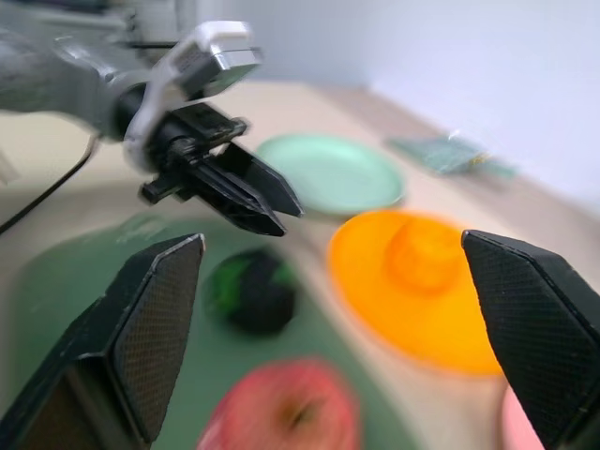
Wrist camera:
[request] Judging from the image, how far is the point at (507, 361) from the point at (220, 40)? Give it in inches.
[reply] Around 8.0 in
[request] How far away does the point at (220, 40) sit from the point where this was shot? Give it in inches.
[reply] Around 8.1 in
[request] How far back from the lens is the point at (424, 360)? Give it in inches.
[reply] Around 10.7 in
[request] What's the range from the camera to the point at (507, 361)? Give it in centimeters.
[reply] Around 8.0 cm
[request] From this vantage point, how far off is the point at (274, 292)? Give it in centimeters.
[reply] Around 23.9 cm
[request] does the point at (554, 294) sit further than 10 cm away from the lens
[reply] Nope
